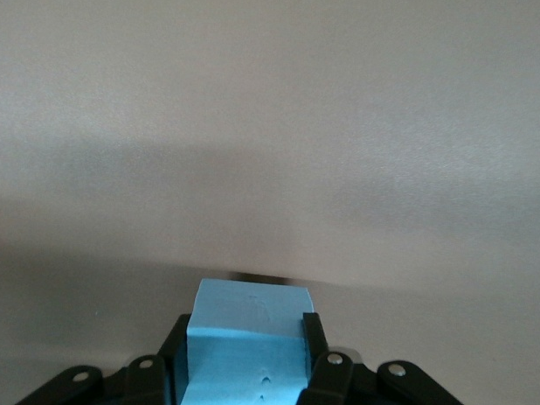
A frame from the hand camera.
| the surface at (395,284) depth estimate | 0.21 meters. |
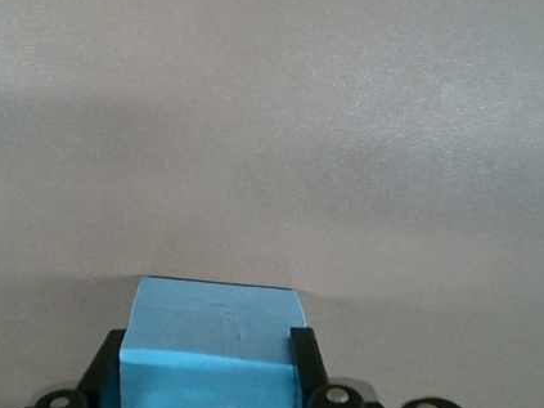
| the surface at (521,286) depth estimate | 0.21 meters. |
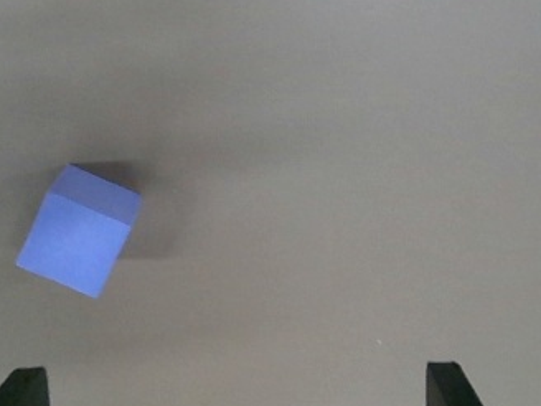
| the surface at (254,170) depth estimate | 0.49 meters. |
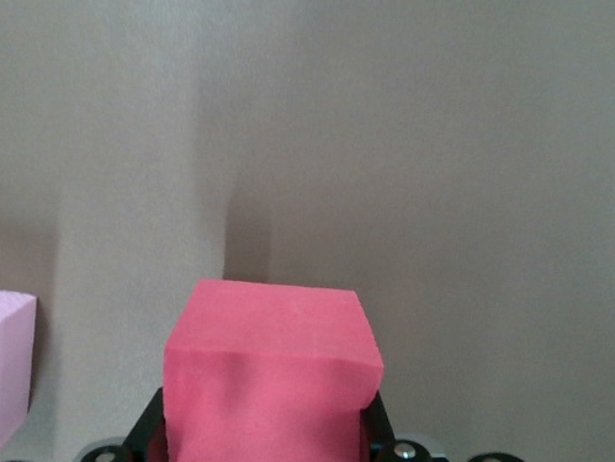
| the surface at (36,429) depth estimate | 0.22 meters. |
